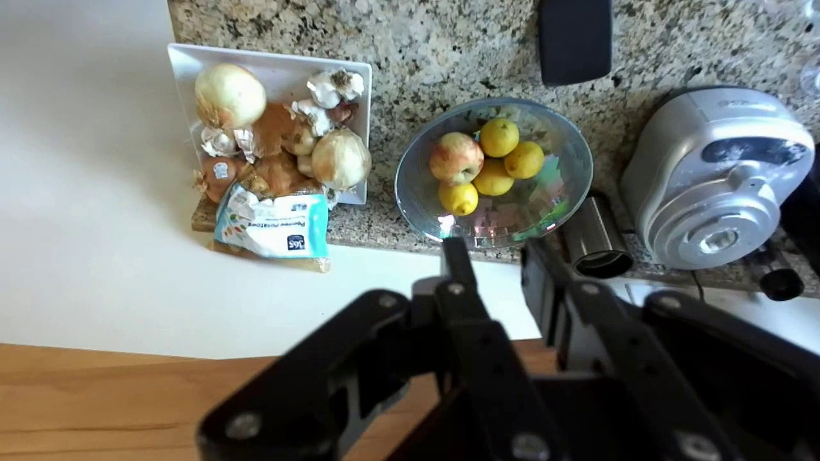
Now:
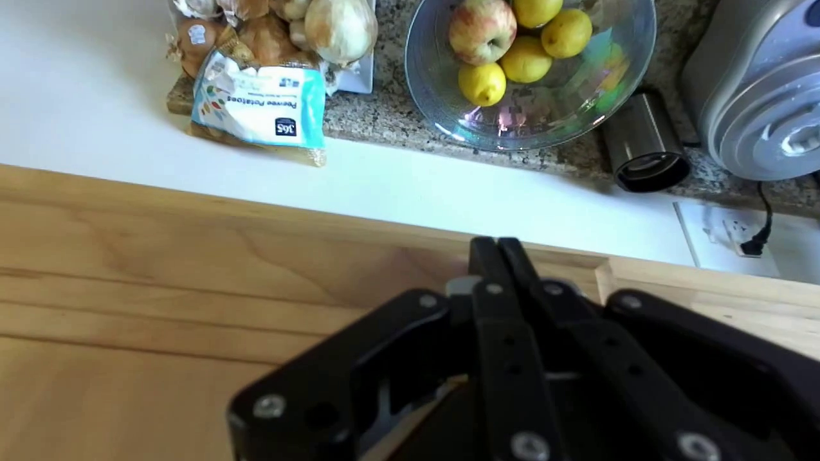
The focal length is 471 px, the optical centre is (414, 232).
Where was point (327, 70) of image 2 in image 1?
[329, 190]
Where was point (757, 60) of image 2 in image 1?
[671, 184]
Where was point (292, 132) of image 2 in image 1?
[302, 246]
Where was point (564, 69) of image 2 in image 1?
[524, 187]
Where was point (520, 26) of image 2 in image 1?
[487, 156]
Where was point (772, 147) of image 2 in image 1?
[693, 247]
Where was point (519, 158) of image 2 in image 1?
[493, 254]
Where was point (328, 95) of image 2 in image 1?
[330, 210]
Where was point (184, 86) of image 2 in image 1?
[205, 207]
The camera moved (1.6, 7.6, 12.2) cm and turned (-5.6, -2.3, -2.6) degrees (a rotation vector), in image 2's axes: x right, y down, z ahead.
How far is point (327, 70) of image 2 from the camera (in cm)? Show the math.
In image 1: (329, 190)
Lens distortion: small
Corrected for the turn = (329, 190) rotated by (5.6, 2.3, 2.6) degrees = (350, 140)
Shift in y = 140 - 70 = 70 px
Pixels from centre = 140 - 232 = -92 px
Depth = (focal length · move down - pixels from centre · move ahead) / shift = (471 · 7.6 - (-92) · 12.2) / 70 = (3579.6 - (-1122.4)) / 70 = 4702 / 70 = 67.2 cm
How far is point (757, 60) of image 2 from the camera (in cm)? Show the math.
In image 1: (671, 184)
Lens distortion: small
Corrected for the turn = (671, 184) rotated by (5.6, 2.3, 2.6) degrees = (703, 148)
Shift in y = 148 - 60 = 88 px
Pixels from centre = 148 - 232 = -84 px
Depth = (focal length · move down - pixels from centre · move ahead) / shift = (471 · 7.6 - (-84) · 12.2) / 88 = (3579.6 - (-1024.8)) / 88 = 4604.4 / 88 = 52.3 cm
